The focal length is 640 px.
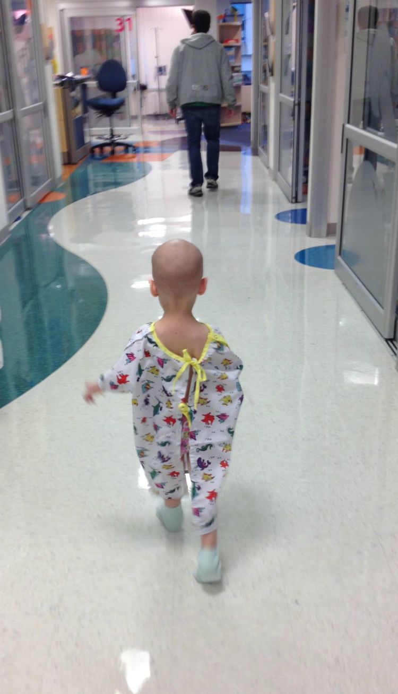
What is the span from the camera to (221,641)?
4.79 ft

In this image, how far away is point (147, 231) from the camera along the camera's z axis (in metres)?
5.18

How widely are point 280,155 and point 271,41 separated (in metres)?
1.24

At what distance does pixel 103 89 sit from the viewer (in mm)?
9688

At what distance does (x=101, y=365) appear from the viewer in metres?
2.86

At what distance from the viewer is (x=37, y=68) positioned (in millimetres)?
6488

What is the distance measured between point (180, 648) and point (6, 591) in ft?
1.60

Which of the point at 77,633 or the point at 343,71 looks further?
the point at 343,71

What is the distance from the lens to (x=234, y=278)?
392 cm

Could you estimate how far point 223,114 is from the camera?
1298 cm

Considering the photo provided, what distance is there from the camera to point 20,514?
6.30 ft

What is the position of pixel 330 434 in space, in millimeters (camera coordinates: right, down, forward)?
(465, 308, 2266)

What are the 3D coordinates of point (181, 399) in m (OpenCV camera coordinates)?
(-0.04, 0.12, 1.53)

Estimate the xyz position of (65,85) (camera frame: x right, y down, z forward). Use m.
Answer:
(-1.71, -3.33, 8.18)

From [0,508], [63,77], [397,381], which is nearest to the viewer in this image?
[0,508]

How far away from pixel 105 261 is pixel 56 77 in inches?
204

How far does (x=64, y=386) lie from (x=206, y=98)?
13.5ft

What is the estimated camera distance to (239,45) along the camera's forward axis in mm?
13055

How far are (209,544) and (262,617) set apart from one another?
217mm

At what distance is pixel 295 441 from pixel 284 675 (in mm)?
950

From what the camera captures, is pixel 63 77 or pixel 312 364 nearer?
pixel 312 364

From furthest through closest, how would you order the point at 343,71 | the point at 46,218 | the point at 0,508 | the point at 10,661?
the point at 46,218 > the point at 343,71 > the point at 0,508 > the point at 10,661

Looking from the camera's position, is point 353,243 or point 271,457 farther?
point 353,243
